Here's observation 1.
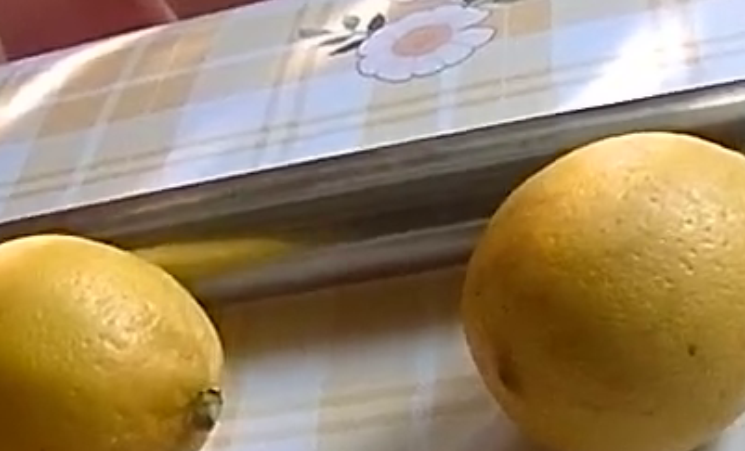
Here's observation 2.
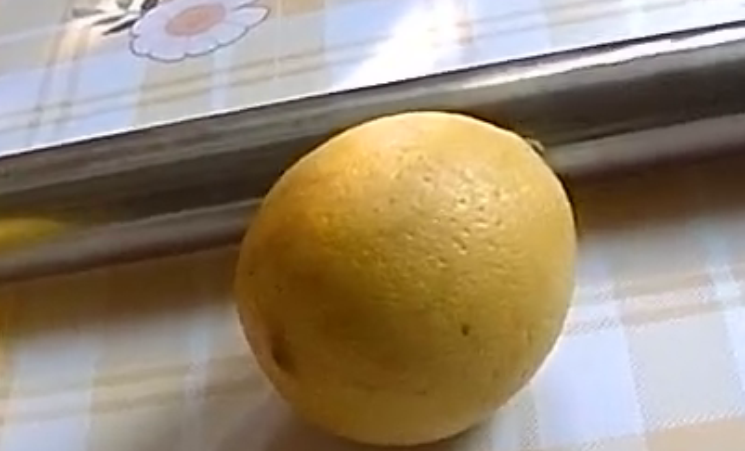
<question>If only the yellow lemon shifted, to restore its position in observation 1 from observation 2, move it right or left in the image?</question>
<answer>right</answer>
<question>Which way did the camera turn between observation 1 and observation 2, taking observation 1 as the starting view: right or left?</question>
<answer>right</answer>
